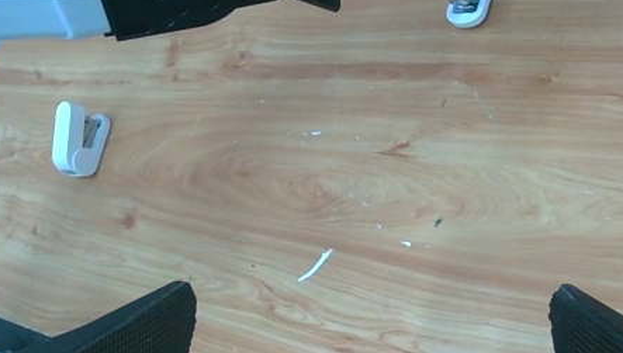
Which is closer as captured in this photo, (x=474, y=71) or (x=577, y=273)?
(x=577, y=273)

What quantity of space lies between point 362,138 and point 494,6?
13.4 cm

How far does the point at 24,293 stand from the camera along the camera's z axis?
1.986ft

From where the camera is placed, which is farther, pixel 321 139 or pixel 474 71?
pixel 321 139

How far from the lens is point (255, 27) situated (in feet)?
1.85

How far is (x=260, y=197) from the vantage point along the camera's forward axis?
48.5 cm

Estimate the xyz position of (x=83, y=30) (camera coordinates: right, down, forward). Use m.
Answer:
(-0.095, -0.061, 0.275)

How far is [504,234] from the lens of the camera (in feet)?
1.19

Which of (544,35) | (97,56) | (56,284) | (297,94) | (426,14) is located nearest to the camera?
(544,35)

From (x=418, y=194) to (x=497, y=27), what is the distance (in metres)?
0.13

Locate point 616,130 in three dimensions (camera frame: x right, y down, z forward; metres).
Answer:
(0.185, -0.029, 0.347)

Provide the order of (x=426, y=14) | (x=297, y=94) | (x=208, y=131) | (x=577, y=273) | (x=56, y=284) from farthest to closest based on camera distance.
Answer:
(x=56, y=284) → (x=208, y=131) → (x=297, y=94) → (x=426, y=14) → (x=577, y=273)

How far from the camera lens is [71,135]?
0.59 m

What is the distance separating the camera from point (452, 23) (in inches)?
17.48

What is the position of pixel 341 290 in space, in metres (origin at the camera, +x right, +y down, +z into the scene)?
(0.021, 0.079, 0.414)

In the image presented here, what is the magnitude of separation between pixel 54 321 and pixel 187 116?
219mm

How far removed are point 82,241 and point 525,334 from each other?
1.372 feet

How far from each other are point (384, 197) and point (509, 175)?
0.09 meters

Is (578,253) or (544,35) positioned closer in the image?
(578,253)

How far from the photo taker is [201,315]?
47.4 cm

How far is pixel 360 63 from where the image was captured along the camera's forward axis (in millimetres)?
478

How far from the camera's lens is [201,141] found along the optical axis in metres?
0.55

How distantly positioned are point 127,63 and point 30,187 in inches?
6.42
